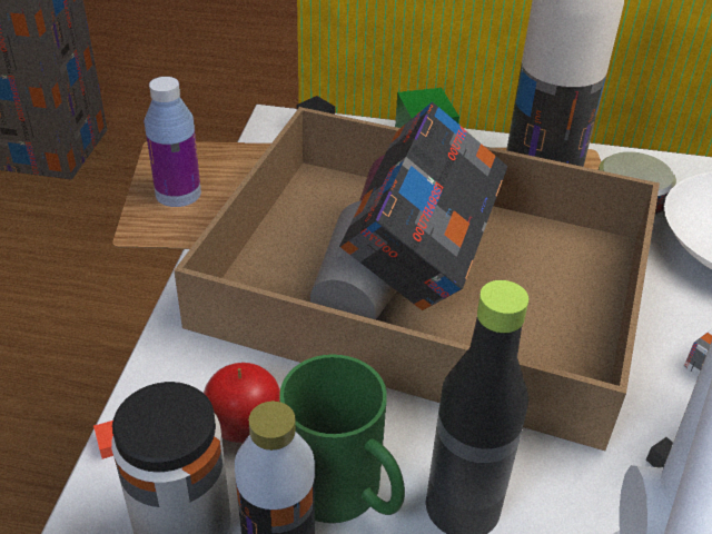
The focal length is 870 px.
Measured from the camera, the mug at pixel (346, 457) is 62.9cm away.
The depth of the bottle at pixel (171, 145) is 91.9cm.
Measured from the camera, the box at pixel (426, 208) is 77.1cm away.
The camera is separated from the jar at pixel (171, 461) by 56.6cm.
Point (225, 332) is at a depth of 81.4cm.
From where the picture was taken, point (140, 144) is about 221.0cm away.
